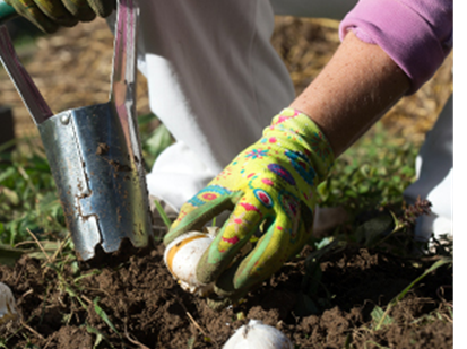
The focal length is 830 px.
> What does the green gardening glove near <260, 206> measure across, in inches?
3.5
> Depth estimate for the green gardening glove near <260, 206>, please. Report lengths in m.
0.661
